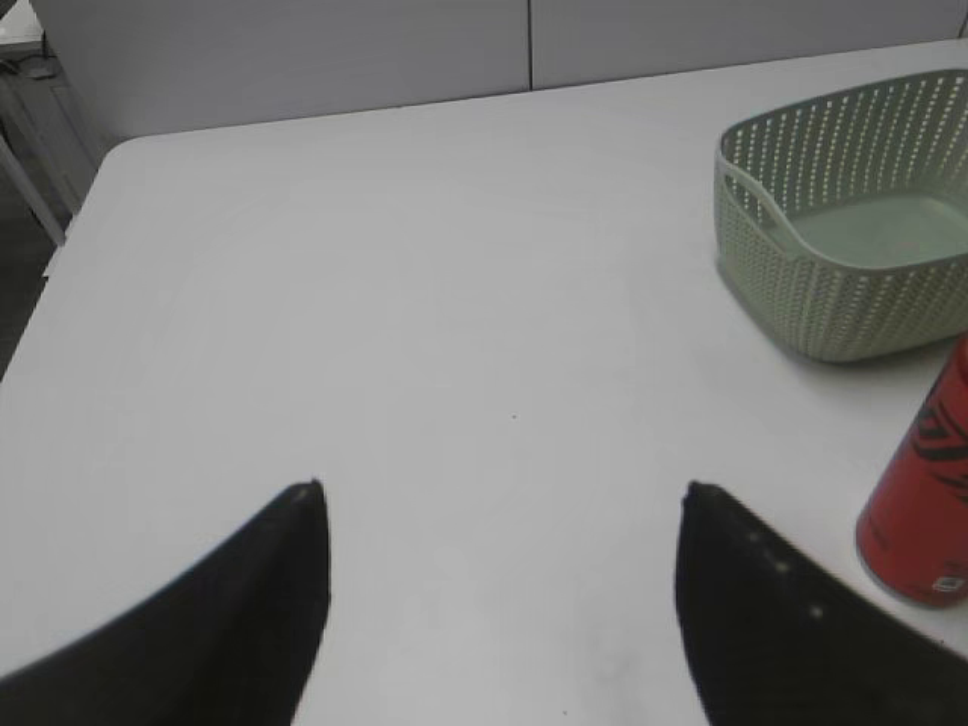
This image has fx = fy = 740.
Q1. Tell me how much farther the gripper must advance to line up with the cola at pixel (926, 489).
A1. 6.1 inches

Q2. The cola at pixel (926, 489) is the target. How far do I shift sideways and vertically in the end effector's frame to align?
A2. right 6.7 inches, then down 3.5 inches

